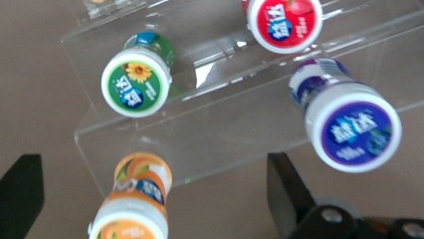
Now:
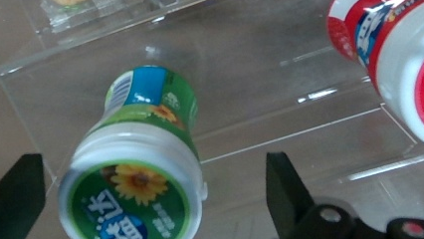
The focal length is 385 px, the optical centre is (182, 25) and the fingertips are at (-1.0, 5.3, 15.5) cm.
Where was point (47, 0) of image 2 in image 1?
out of view
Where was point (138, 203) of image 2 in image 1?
[139, 82]
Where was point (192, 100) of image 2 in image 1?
[170, 49]
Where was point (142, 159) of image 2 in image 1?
[140, 60]
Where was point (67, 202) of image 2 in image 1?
[106, 82]
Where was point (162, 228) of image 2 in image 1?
[150, 95]
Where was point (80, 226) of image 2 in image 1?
[112, 96]
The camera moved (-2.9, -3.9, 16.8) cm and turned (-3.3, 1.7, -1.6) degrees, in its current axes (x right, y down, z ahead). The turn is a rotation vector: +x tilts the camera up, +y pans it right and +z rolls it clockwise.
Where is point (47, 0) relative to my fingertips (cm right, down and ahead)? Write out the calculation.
Match in image 1: out of view, so can't triangulate
Depth by eye: about 24.4 cm
Right of the camera = (x - centre x) * depth / focal length = (47 - 182) * 24.4 / 385 = -8.6 cm
Down from the camera = (y - centre y) * depth / focal length = (0 - 25) * 24.4 / 385 = -1.6 cm
From the fingertips = (right, down, depth) - fingertips = (-8.6, -1.6, 24.4) - (-1.0, 5.3, 15.5) = (-7.6, -6.9, 8.9) cm
Would closing now pinch that exact spot? no
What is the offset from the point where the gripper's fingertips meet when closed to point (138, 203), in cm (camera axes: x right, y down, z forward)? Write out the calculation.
Match in image 1: (139, 82)
Lens distortion: small
Without the rotation = (139, 82) rotated by (3.3, -1.7, 1.6) degrees = (126, 58)
Shift in y = 58 - 203 = -145 px
Pixels from centre = 58 - 25 = 33 px
Depth = (focal length * move down - pixels from centre * move ahead) / shift = (385 * (-3.9) - 33 * 16.8) / (-145) = (-1501.5 - 554.4) / (-145) = -2055.9 / (-145) = 14.2 cm
Right of the camera = (x - centre x) * depth / focal length = (138 - 182) * 14.2 / 385 = -1.6 cm
Down from the camera = (y - centre y) * depth / focal length = (203 - 25) * 14.2 / 385 = 6.6 cm
From the fingertips = (right, down, depth) - fingertips = (-1.6, 6.6, 14.2) - (-1.0, 5.3, 15.5) = (-0.6, 1.3, -1.3) cm
Would closing now pinch that exact spot? maybe
